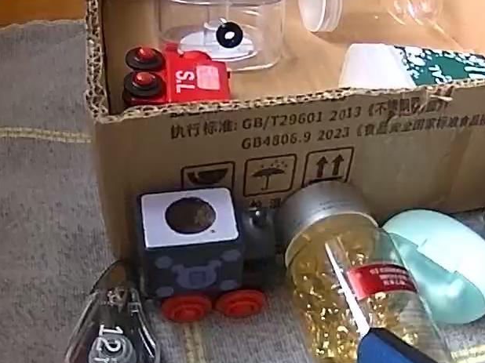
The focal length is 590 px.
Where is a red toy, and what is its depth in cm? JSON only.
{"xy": [172, 76], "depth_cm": 27.1}
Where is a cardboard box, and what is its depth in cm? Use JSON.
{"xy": [433, 147], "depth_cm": 22.5}
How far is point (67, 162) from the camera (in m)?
0.291
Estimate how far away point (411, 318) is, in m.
0.178
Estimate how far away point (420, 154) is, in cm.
22.7
